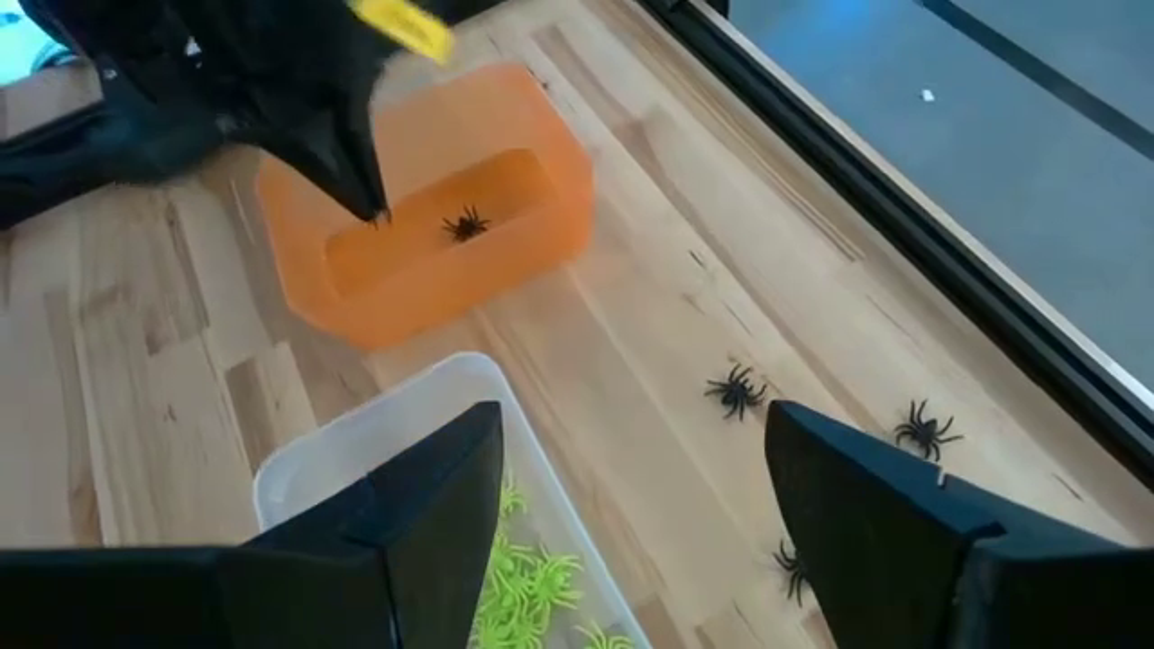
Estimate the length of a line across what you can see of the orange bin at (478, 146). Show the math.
Actual size ≈ 14.1 cm
Opposite edges: (386, 106), (470, 306)
Size in pixels = √((470 − 386)² + (306 − 106)²) = 217 px
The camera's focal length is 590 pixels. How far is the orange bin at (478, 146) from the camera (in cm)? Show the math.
Depth = focal length × actual size ÷ size in pixels = 590 × 14.1 ÷ 217 = 38.3 cm
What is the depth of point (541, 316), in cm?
37.0
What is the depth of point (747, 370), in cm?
34.1
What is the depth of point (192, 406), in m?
0.365
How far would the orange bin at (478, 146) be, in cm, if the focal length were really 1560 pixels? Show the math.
Depth = focal length × actual size ÷ size in pixels = 1560 × 14.1 ÷ 217 = 101.4 cm
